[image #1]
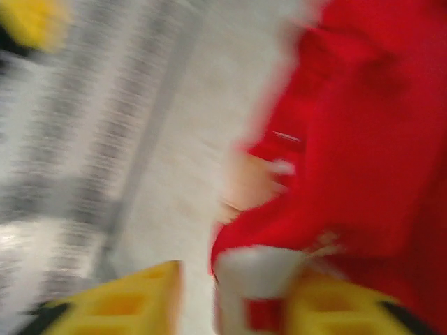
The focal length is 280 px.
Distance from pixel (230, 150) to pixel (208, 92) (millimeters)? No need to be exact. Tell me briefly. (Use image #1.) Around 174 millimetres, point to point.
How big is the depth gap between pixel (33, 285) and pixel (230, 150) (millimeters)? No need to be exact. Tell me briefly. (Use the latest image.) 241 millimetres farther.
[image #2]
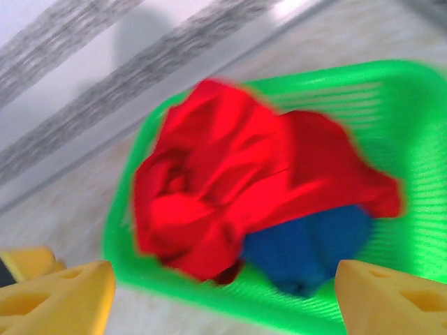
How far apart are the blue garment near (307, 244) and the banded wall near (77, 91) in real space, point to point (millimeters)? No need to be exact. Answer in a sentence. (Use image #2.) I'd say 499 millimetres.
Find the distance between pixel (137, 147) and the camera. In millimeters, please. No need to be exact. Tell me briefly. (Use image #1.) 747 millimetres, roughly.
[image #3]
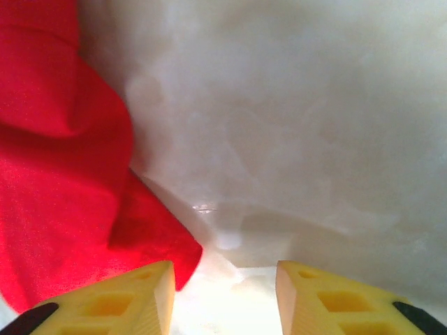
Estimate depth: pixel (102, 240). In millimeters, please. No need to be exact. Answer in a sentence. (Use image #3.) I'd estimate 107 millimetres.
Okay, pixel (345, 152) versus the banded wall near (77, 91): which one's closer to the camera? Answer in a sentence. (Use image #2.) Pixel (345, 152) sits closer.
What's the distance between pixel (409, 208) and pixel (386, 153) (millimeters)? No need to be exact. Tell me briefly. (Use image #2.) approx 71 millimetres
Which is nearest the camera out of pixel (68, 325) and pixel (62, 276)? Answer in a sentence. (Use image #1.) Pixel (68, 325) sits closer.
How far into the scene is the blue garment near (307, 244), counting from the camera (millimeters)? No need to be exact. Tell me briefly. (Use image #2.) Somewhere near 256 millimetres.
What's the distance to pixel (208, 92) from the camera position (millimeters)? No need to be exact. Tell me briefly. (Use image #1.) Close to 526 millimetres.
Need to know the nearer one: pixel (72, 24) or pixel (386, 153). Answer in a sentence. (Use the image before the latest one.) The closer one is pixel (386, 153).
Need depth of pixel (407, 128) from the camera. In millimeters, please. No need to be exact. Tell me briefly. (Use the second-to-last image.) 292 millimetres, roughly.
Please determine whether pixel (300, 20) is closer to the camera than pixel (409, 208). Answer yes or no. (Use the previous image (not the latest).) no
